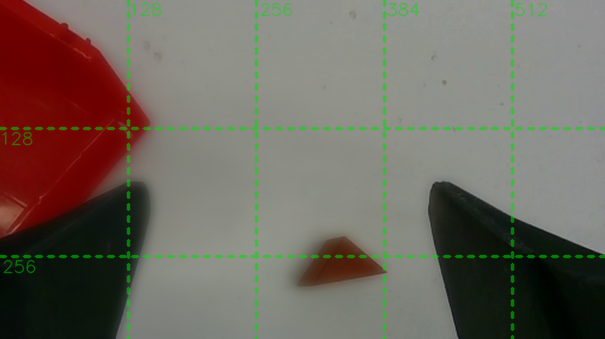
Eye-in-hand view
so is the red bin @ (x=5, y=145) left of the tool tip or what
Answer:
yes
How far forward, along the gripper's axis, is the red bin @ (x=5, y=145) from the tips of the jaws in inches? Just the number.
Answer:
4.3
